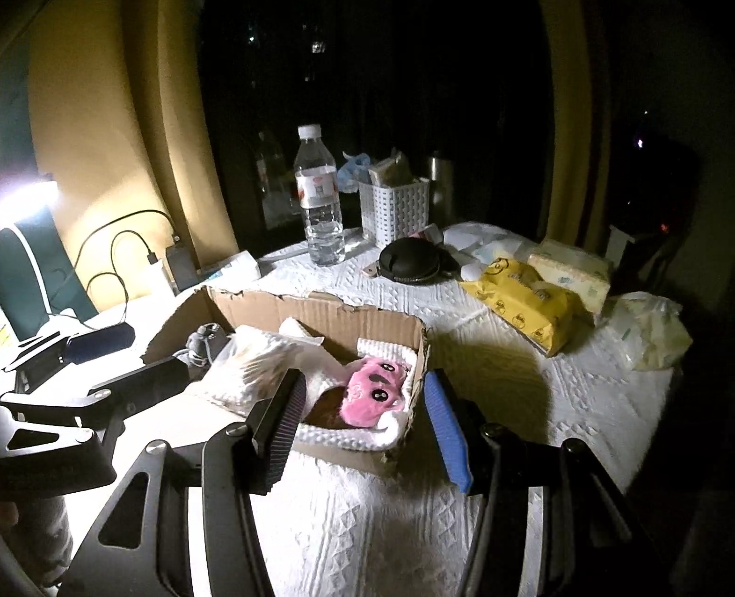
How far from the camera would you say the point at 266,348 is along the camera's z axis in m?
0.22

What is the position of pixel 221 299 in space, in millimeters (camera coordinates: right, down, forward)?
(-170, 2, 308)

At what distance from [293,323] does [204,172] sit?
0.899ft

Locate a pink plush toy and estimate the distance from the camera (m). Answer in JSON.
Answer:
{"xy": [374, 391], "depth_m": 0.208}

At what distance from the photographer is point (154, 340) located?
0.24 metres

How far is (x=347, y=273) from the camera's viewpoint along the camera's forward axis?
43.9 cm

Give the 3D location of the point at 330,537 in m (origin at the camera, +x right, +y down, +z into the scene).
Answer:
(-0.027, 0.172, 0.154)

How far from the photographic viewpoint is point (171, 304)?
0.36 metres

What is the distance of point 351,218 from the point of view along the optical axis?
57.2 cm

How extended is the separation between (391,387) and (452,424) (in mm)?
139

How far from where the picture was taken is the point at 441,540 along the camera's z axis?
147 mm

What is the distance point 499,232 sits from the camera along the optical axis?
1.431 feet

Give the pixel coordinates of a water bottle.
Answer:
(320, 199)

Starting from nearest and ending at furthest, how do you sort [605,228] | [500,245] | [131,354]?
[131,354] < [500,245] < [605,228]

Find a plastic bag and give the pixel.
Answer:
(650,334)

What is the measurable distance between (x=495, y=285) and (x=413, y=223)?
21.5cm

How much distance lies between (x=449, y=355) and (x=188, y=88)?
467mm

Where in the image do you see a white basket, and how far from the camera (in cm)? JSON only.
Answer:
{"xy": [393, 208], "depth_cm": 44.4}

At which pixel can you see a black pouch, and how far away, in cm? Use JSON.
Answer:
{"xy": [411, 262], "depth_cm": 38.5}

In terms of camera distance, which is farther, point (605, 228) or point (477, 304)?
point (605, 228)

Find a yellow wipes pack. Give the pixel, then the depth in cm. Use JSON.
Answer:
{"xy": [524, 306], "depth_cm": 28.3}

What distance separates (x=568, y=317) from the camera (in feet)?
0.90

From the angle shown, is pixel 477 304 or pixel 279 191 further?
pixel 279 191
